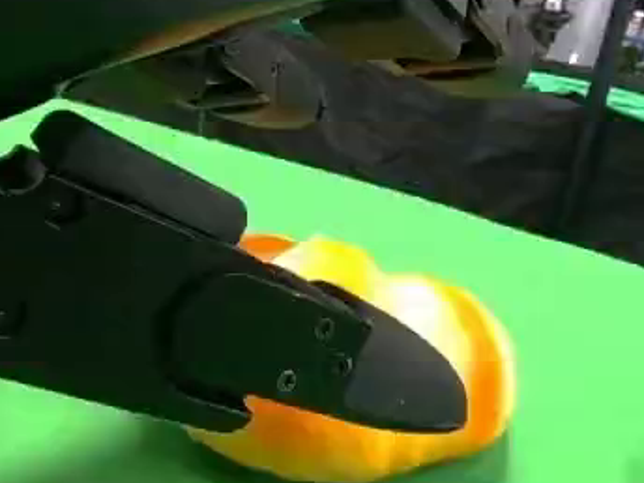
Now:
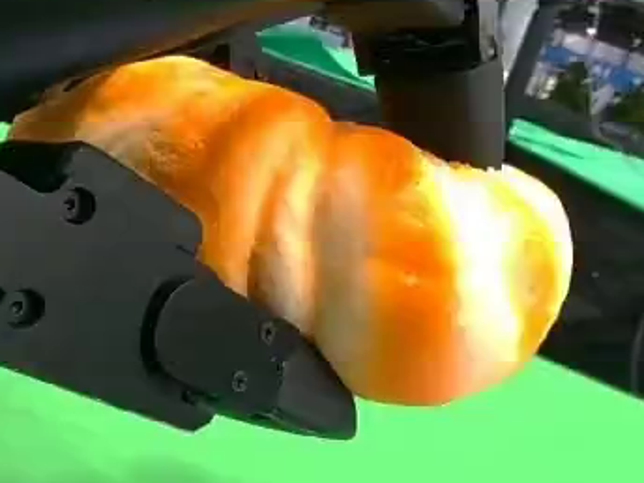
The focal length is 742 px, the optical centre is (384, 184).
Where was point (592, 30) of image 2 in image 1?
[641, 14]
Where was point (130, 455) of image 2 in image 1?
hidden
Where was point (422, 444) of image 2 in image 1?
[629, 336]
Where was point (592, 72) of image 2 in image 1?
out of view
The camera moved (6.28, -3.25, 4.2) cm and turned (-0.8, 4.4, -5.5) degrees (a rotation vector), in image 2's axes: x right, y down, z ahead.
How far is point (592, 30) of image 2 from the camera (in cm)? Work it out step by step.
Match in image 1: (641, 14)
Lens distortion: small
With the camera's turn undone = (641, 14) rotated by (0.8, -4.4, 5.5) degrees = (595, 30)
Disparity in x = 595 - 592 = 3 px, too small to triangulate
Depth ≈ 522.4 cm
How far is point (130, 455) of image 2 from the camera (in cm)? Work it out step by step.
Match in image 1: hidden, so can't triangulate
Depth ≈ 23.2 cm
